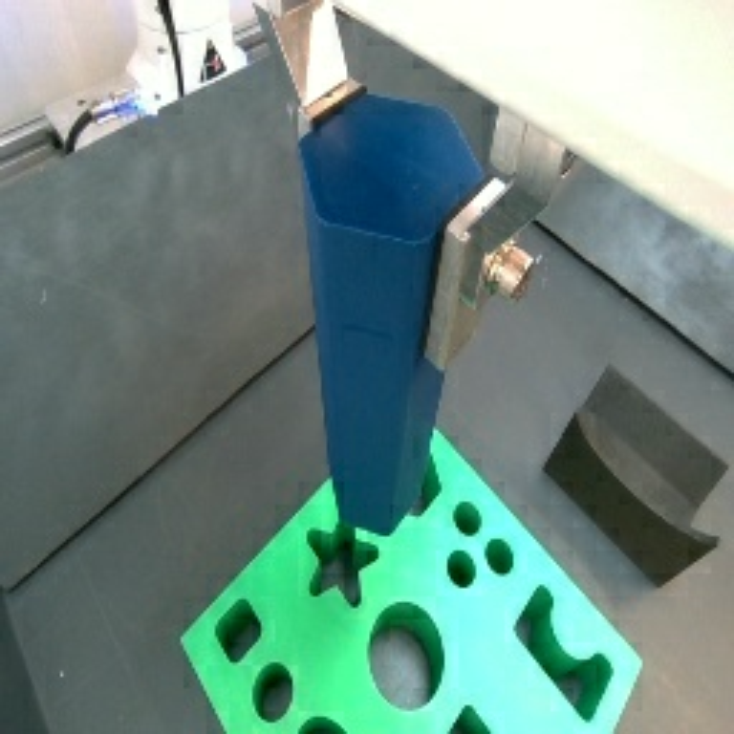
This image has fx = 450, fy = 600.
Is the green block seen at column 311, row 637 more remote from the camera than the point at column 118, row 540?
No.

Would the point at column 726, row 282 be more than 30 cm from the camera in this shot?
Yes.

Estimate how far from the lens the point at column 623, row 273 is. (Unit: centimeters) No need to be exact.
The point at column 623, row 273 has a depth from the camera of 56 cm.

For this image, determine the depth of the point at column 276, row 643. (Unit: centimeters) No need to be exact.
From where the picture was taken, the point at column 276, row 643 is about 30 cm away.

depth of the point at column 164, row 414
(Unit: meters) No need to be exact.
Looking through the camera, the point at column 164, row 414 is about 0.41 m away.

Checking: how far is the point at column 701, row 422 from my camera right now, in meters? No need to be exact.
From the lens, the point at column 701, row 422 is about 0.46 m away.

